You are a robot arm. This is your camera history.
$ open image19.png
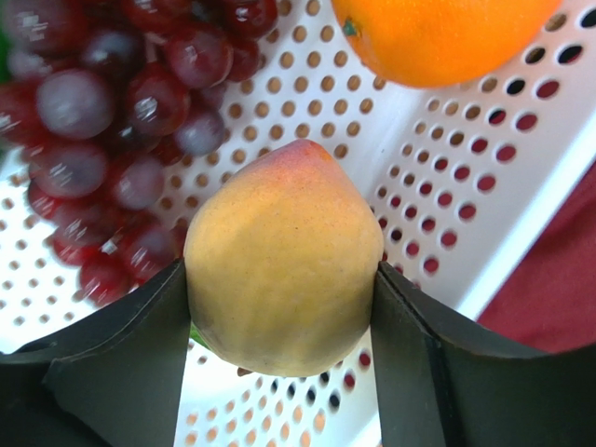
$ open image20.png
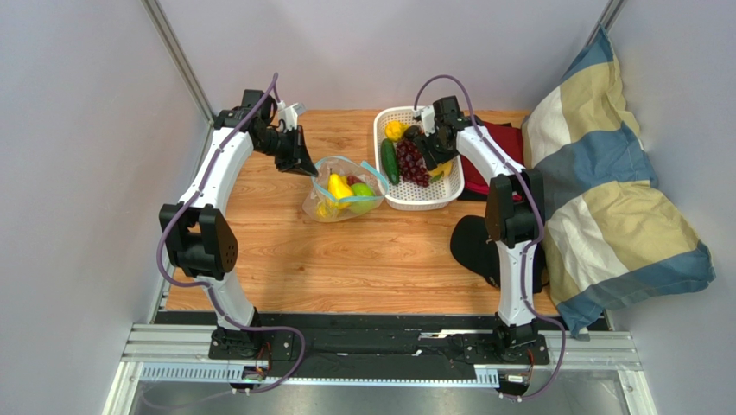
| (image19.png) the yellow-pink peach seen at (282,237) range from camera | 11.8 cm |
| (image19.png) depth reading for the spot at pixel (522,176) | 12.8 cm |
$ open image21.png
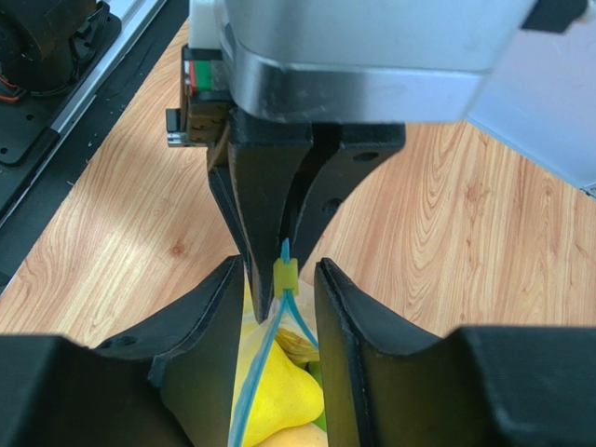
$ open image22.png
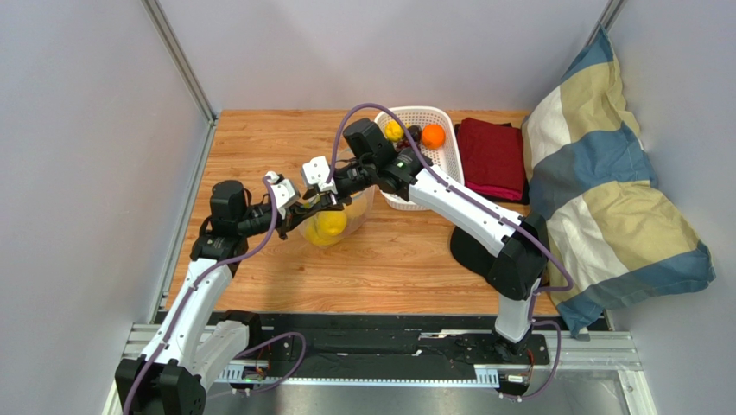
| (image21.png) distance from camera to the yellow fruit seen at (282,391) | 24.5 cm |
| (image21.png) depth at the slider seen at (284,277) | 16.2 cm |
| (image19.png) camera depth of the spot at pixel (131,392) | 8.3 cm |
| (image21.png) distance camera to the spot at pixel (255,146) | 10.6 cm |
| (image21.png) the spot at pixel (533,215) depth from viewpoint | 57.8 cm |
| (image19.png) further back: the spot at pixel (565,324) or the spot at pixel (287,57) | the spot at pixel (565,324) |
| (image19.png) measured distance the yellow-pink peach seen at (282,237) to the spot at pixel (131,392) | 5.6 cm |
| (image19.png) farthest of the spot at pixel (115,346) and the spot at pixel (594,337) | the spot at pixel (594,337) |
